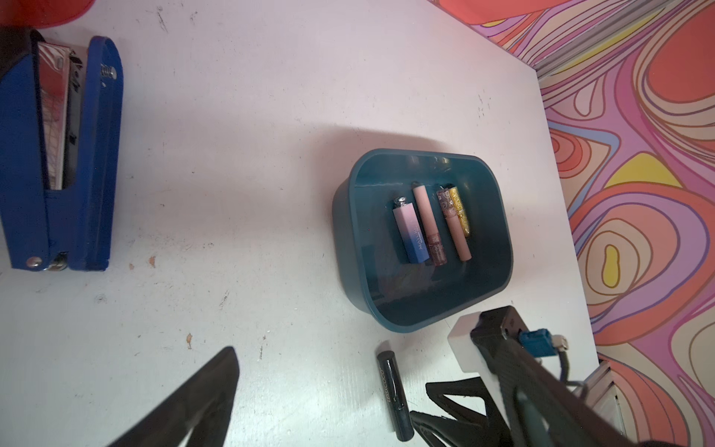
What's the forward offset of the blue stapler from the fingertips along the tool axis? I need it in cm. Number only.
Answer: 7.5
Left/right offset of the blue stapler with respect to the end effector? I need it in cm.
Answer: left by 17.4
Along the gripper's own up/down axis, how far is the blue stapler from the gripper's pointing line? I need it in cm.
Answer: up by 2.5
